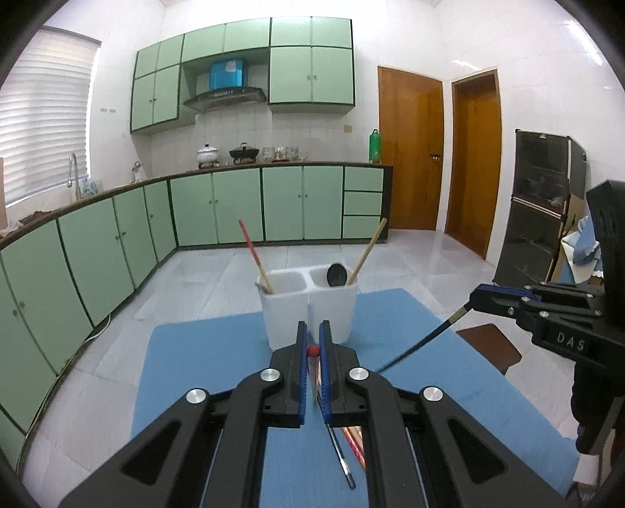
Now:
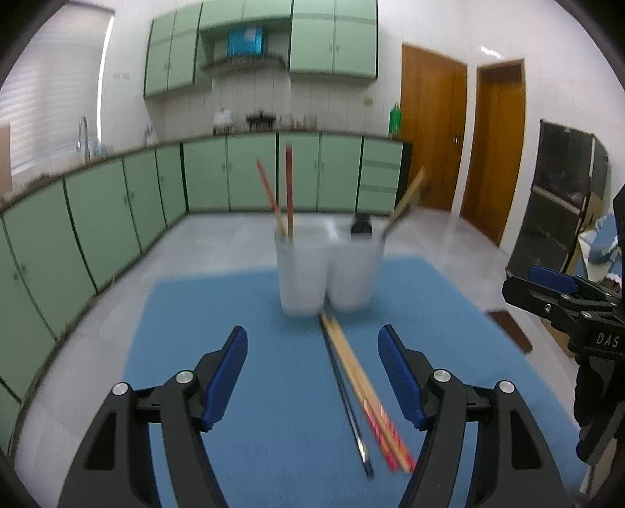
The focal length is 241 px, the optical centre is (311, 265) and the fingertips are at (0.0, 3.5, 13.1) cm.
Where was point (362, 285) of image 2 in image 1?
[340, 323]
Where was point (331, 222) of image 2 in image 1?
[308, 271]
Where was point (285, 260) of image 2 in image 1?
[269, 307]
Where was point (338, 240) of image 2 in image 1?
[315, 286]
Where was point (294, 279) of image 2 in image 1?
[278, 323]
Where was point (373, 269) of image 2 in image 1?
[349, 307]
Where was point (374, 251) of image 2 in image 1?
[349, 292]
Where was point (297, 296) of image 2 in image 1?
[282, 336]
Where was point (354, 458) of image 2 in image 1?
[338, 473]
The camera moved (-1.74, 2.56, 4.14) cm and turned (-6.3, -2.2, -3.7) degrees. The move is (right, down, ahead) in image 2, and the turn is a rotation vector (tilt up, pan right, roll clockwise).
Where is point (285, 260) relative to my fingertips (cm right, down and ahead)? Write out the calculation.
Match in image 1: (269, 307)
Lens distortion: too large to triangulate
Depth ≈ 29.0 cm
Right of the camera = (x - centre x) × depth / focal length = (285 - 311) × 29.0 / 241 = -3.1 cm
Down from the camera = (y - centre y) × depth / focal length = (260 - 265) × 29.0 / 241 = -0.6 cm
From the fingertips = (right, down, depth) - fingertips = (-3.1, -0.6, 29.0) - (0.0, 3.5, 13.1) = (-3.1, -4.1, 15.9) cm
Would the fingertips close on that exact spot? no
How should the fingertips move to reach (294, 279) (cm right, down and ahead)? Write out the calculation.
Match in image 1: (278, 323)
Lens distortion: too large to triangulate
Depth ≈ 30.6 cm
Right of the camera = (x - centre x) × depth / focal length = (294 - 311) × 30.6 / 241 = -2.2 cm
Down from the camera = (y - centre y) × depth / focal length = (279 - 265) × 30.6 / 241 = 1.8 cm
From the fingertips = (right, down, depth) - fingertips = (-2.2, 1.8, 30.6) - (0.0, 3.5, 13.1) = (-2.2, -1.7, 17.5) cm
Would the fingertips close on that exact spot? no
